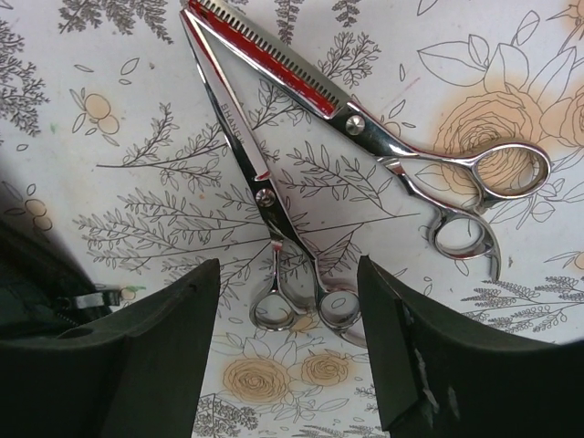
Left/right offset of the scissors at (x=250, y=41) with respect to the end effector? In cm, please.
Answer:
1.3 centimeters left or so.
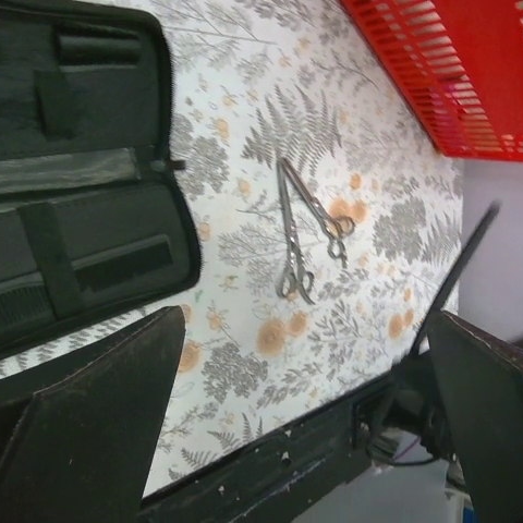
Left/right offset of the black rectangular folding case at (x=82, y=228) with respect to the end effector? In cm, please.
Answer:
16.1 centimeters left or so.
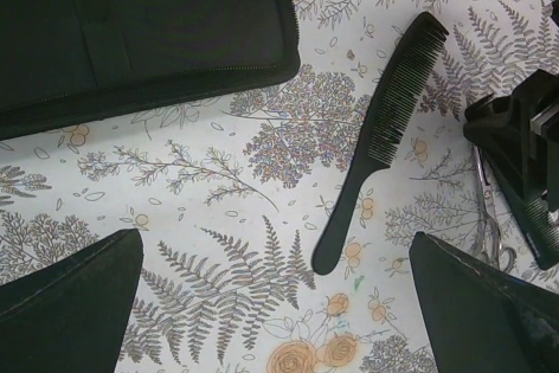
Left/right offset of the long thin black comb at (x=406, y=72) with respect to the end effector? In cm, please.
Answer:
9.2 centimeters right or so.
